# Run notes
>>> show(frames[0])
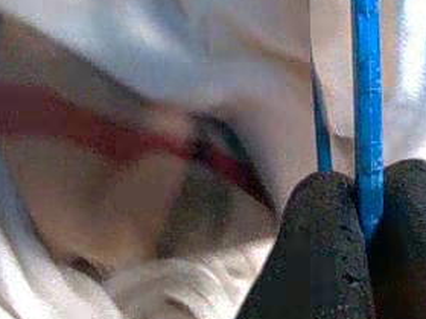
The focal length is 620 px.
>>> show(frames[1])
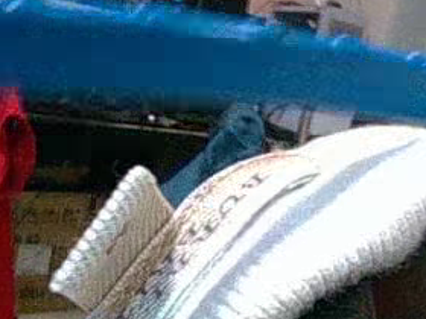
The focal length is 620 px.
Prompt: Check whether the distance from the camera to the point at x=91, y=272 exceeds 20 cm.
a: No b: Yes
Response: a

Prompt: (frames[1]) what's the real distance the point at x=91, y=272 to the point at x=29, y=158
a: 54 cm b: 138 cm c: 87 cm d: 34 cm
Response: c

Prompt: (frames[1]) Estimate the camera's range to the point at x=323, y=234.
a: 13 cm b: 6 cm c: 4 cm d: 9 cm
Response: b

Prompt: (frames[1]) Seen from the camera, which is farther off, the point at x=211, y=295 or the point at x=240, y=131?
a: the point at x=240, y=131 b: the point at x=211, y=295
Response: a

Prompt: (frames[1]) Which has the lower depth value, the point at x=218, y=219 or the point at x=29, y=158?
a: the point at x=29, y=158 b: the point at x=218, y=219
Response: b

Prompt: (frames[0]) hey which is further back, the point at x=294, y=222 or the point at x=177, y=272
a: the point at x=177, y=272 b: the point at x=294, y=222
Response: a

